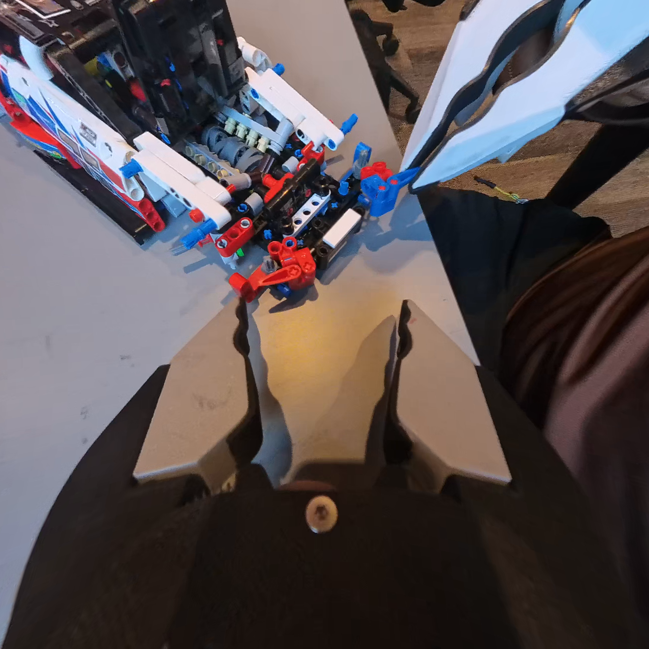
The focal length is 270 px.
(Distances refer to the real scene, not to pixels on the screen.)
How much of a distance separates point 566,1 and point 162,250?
236 millimetres

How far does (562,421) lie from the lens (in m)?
0.168

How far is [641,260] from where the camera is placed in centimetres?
18.2

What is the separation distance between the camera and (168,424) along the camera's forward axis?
7.0 cm

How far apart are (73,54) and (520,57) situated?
0.224 m

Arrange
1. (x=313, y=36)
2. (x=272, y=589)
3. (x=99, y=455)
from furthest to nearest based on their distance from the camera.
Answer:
(x=313, y=36) > (x=99, y=455) > (x=272, y=589)

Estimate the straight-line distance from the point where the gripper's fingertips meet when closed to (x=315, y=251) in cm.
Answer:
2.6

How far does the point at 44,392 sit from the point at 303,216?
163mm

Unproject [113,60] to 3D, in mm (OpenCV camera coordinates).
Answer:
(-101, -126, 130)

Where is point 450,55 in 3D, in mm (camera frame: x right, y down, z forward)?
(57, -123, 124)

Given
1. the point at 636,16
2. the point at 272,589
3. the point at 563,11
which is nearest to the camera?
the point at 272,589

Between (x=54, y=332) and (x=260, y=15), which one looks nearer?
(x=54, y=332)

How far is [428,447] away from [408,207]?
162mm

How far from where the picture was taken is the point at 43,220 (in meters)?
0.168

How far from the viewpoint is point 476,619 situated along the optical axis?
0.128 ft

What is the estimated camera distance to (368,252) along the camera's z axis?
0.172 metres

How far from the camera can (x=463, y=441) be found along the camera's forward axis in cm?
6.6

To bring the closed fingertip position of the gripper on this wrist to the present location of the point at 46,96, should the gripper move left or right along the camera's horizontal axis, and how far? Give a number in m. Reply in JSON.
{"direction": "left", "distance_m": 0.133}

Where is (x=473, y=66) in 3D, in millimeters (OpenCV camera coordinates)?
(66, -115, 121)

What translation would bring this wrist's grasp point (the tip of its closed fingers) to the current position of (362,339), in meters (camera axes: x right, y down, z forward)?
(0.022, 0.024, 0.004)

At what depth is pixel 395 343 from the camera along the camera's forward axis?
15.7cm

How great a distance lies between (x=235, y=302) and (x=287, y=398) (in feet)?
0.192

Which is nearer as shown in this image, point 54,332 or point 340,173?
point 54,332

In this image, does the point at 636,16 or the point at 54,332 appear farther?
the point at 54,332

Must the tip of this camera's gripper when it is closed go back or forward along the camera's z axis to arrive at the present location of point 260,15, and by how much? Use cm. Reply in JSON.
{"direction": "forward", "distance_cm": 7.6}

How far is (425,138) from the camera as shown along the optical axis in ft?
0.437

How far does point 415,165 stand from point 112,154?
151 mm
